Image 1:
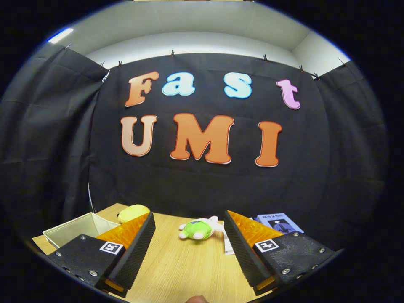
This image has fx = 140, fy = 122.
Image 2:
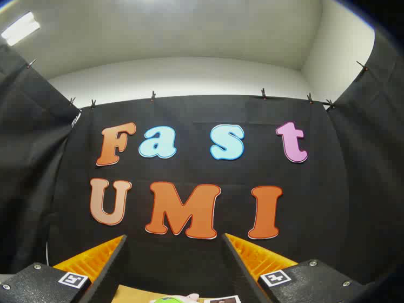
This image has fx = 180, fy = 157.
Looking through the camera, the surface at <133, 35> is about 1911 millimetres away.
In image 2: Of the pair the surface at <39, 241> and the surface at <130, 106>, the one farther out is the surface at <130, 106>.
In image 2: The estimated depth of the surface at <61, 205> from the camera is 880 millimetres.
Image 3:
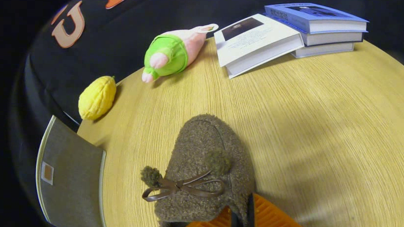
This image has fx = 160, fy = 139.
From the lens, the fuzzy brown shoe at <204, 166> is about 130 millimetres away.
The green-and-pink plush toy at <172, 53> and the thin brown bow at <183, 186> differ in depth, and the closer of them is the thin brown bow.
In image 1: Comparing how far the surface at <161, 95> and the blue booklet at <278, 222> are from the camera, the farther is the surface at <161, 95>.
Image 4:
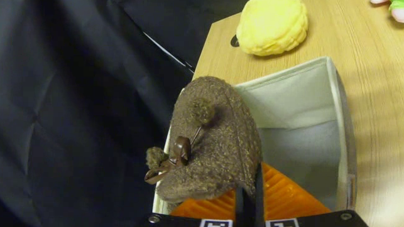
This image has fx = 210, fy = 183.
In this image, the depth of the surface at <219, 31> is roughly 649 millimetres.
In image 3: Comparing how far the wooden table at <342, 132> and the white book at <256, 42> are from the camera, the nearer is the wooden table.
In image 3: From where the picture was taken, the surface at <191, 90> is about 337 millimetres away.
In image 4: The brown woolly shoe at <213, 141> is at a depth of 137 millimetres.
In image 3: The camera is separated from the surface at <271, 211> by 89 millimetres.
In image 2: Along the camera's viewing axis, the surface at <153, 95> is 1354 millimetres out.
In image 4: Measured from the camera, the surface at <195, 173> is 120 millimetres away.
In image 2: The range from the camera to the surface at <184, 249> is 728 millimetres.
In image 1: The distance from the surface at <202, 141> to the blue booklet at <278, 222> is 658 millimetres.
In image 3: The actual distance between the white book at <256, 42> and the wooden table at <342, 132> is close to 238 millimetres.
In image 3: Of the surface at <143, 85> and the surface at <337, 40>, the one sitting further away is the surface at <143, 85>.
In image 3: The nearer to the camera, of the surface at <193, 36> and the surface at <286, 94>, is the surface at <286, 94>.
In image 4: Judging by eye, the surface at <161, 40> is 902 millimetres from the camera.
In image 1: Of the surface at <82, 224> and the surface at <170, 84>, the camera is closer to the surface at <82, 224>.
